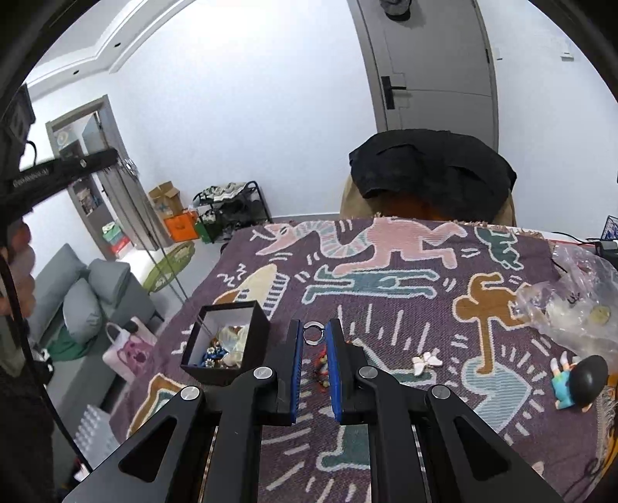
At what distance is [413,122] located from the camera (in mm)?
1264

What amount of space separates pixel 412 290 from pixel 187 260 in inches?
88.49

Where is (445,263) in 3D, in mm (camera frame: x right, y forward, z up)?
(243, 389, 6)

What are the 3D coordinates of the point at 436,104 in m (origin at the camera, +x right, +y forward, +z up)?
(0.800, 1.122, 1.048)

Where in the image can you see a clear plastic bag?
(572, 302)

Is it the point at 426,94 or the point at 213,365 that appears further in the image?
the point at 426,94

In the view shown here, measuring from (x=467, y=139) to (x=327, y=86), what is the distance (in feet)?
3.863

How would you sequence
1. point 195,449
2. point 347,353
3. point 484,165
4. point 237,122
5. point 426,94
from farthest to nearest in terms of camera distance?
point 237,122, point 426,94, point 484,165, point 347,353, point 195,449

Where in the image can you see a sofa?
(77,294)

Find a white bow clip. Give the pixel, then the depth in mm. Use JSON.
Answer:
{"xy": [425, 362], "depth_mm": 264}

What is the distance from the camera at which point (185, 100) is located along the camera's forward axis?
1480mm

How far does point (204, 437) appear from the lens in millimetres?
53

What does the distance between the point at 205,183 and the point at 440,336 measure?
233.1 centimetres

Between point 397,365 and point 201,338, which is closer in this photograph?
point 397,365

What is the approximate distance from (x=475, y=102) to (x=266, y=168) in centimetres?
168.1

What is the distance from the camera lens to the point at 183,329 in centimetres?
39.9

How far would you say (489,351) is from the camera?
0.245 m

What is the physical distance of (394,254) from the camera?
438 millimetres

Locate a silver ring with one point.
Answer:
[312,334]

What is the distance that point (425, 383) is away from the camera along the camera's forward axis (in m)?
0.247

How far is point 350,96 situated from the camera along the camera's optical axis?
127.7 cm
